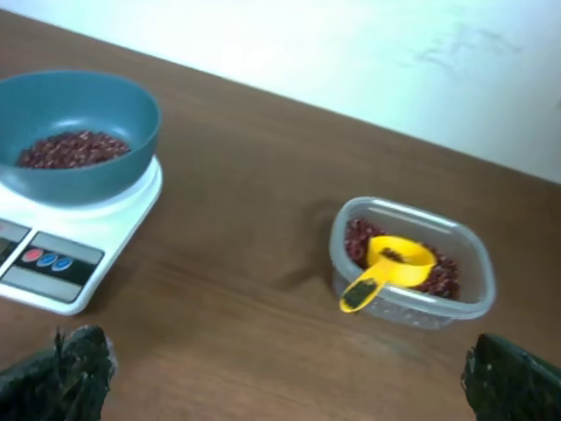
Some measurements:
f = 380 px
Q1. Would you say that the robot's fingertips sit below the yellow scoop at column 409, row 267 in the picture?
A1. Yes.

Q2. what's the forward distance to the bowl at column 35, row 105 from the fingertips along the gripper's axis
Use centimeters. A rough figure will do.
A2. 34 centimeters forward.

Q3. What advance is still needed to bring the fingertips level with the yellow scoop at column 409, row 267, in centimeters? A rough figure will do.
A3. The yellow scoop at column 409, row 267: 23 centimeters.

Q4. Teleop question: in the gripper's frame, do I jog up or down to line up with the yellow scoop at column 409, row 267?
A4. The gripper should go down.

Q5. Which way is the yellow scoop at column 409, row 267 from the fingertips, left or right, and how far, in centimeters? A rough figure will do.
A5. Close to 11 centimeters right.

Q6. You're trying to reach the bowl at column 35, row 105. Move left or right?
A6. Left, judging by the image.

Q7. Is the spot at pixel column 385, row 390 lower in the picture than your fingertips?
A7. Yes.

